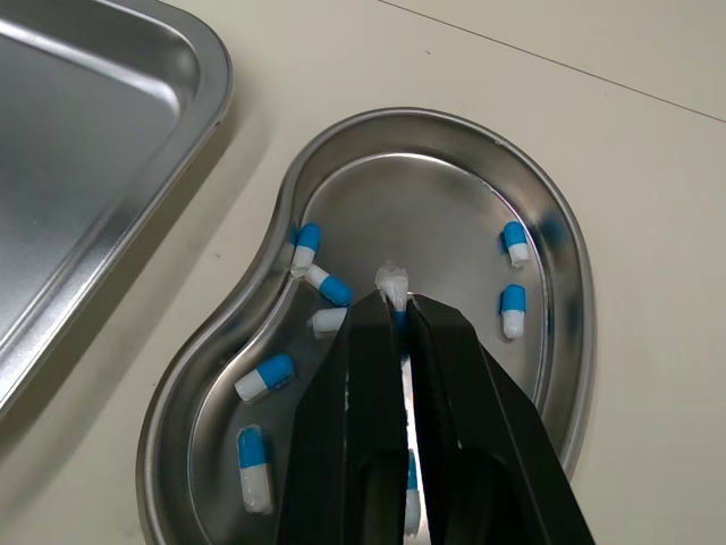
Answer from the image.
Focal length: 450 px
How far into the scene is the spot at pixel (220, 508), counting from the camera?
13.0 centimetres
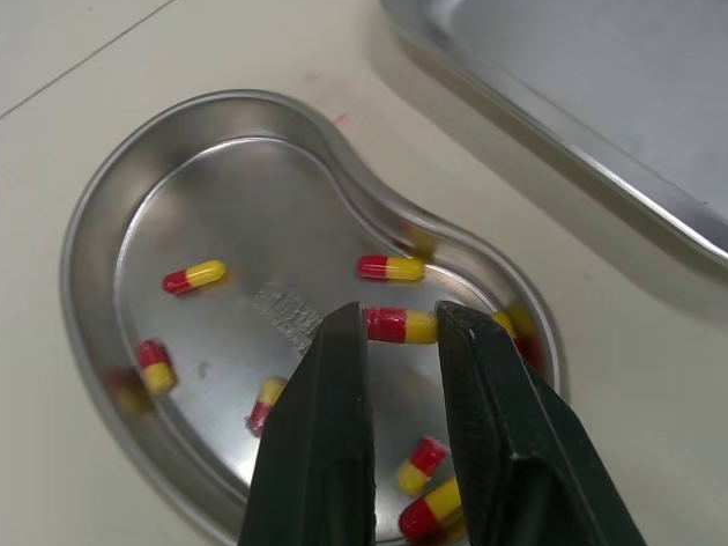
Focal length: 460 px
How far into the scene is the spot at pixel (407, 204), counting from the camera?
14.6 centimetres
